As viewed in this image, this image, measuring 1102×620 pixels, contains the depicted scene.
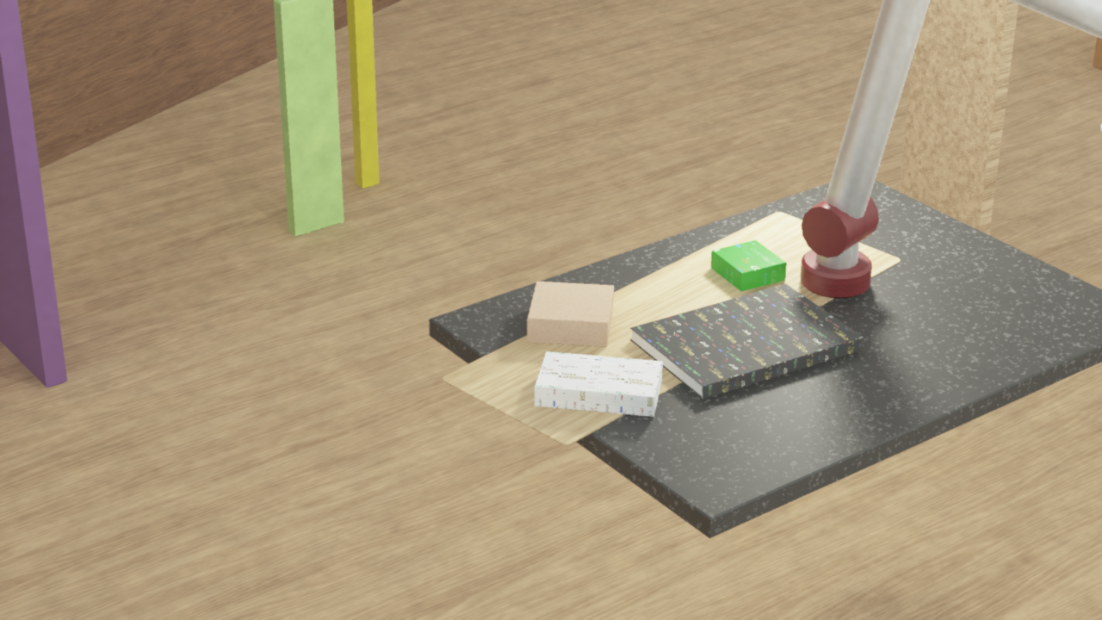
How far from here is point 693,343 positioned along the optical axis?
95.64 inches

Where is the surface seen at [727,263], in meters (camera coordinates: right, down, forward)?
(0.233, -0.062, 2.600)

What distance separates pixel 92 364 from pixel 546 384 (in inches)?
73.45

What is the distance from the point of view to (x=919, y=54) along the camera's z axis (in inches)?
144.69

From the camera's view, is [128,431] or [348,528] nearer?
[348,528]

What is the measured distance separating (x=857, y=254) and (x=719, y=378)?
33.4 cm

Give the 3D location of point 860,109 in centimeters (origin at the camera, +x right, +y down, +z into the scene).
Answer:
(38.6, -25.0, 244.5)

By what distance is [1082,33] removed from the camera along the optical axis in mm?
5620

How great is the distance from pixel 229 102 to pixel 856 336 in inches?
118.47

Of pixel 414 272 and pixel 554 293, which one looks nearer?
pixel 554 293

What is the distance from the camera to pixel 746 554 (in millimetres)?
3390

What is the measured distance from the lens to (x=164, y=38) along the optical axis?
501.2 centimetres

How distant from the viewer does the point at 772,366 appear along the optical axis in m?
2.38

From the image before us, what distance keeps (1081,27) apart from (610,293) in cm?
66.2

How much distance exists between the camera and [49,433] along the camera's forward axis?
12.199 feet

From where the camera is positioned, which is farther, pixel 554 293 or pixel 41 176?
pixel 41 176

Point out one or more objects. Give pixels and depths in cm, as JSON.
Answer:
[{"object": "book", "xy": [746, 340], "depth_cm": 243.6}]

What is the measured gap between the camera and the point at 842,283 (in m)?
2.56
